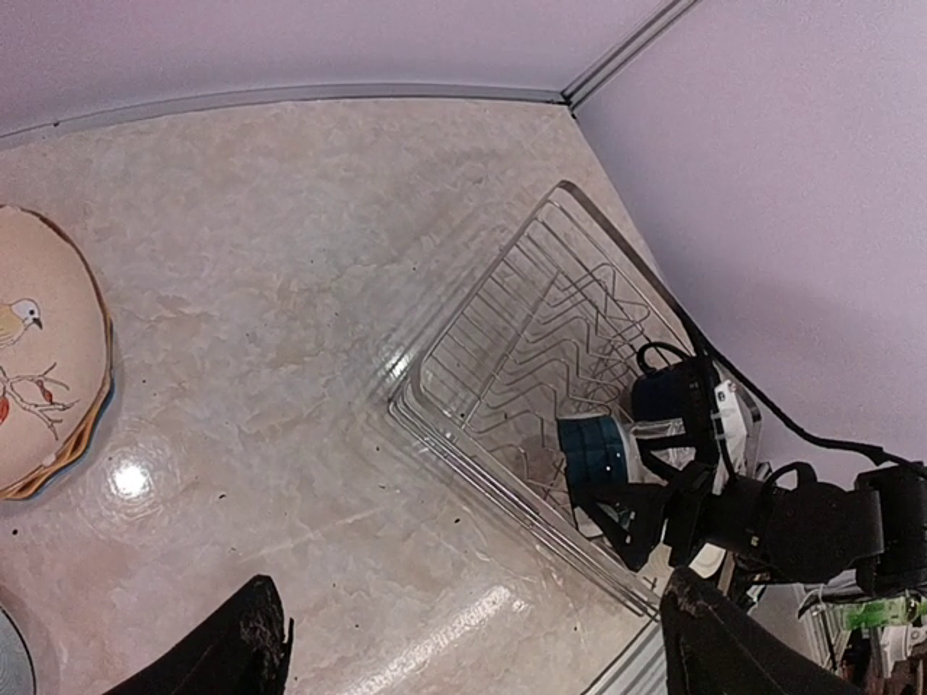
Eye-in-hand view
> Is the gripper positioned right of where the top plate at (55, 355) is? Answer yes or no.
Yes.
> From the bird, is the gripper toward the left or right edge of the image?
Right.
